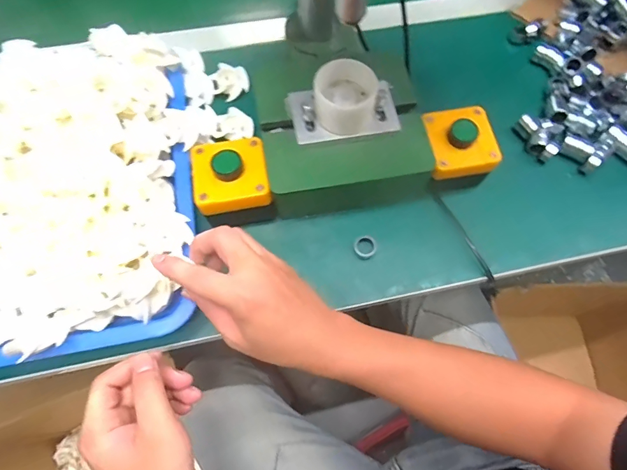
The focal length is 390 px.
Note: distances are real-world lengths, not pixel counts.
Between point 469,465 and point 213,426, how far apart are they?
32.3 cm

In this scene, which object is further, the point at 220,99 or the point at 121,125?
the point at 220,99

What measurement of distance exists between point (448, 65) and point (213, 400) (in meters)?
0.555

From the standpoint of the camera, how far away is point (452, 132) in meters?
0.378

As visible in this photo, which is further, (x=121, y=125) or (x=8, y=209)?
(x=121, y=125)

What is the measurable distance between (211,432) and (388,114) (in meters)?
0.456

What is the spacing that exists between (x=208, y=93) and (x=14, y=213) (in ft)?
0.734

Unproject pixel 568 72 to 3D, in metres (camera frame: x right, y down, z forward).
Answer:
(0.307, -0.196, 0.453)

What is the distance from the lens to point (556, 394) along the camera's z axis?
29.3cm

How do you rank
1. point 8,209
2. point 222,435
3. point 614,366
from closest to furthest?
point 8,209 < point 222,435 < point 614,366

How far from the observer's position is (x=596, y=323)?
87.2 centimetres

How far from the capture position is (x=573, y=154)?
1.380 feet

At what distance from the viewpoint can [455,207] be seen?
526 millimetres

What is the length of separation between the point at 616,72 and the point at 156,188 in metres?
0.559

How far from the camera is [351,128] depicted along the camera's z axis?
0.363 meters

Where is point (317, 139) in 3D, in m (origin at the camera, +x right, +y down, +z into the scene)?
(0.005, -0.090, 0.368)

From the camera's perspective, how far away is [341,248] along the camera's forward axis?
403 millimetres

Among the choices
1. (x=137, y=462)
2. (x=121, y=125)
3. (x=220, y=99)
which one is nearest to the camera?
(x=137, y=462)

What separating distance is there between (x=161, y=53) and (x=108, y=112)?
88mm

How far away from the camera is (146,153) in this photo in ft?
1.303

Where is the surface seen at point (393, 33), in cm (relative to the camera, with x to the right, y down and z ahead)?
(9.1, -22.6, 43.6)

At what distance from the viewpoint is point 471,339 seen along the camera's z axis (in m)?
0.536

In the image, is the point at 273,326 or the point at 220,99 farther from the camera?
the point at 220,99
